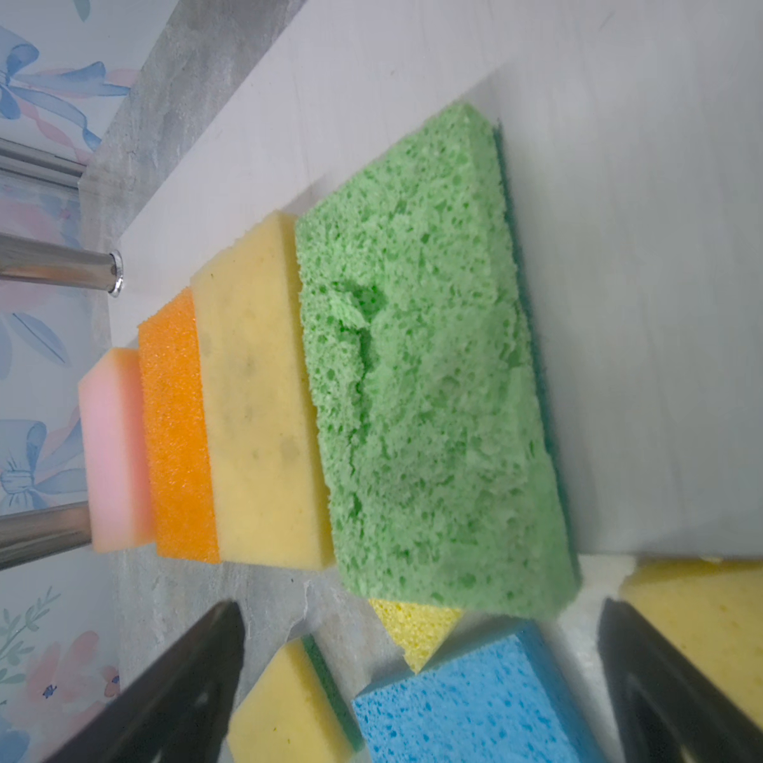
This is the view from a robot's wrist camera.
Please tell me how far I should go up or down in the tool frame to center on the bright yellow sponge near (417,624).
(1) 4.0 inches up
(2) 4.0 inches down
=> (2)
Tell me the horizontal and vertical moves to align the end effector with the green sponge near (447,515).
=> 0.2 inches right, 0.3 inches up.
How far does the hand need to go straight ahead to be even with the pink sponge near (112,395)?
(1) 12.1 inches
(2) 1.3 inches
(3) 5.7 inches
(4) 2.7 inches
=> (3)
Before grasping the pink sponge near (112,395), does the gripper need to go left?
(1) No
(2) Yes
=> (2)
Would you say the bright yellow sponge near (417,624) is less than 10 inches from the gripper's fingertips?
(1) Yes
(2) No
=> (1)
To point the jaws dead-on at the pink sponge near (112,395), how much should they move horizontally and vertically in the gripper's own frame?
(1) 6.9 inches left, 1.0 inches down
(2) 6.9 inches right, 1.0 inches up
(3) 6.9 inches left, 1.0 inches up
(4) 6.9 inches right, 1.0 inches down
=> (1)
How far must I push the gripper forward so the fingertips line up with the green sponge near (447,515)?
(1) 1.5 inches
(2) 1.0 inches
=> (2)
